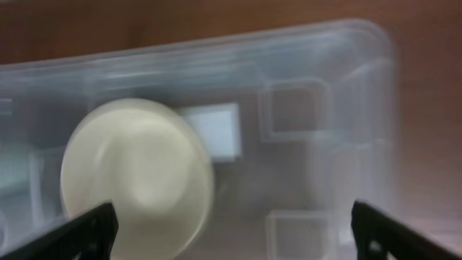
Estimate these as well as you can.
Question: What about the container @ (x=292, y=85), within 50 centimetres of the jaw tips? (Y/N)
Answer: Y.

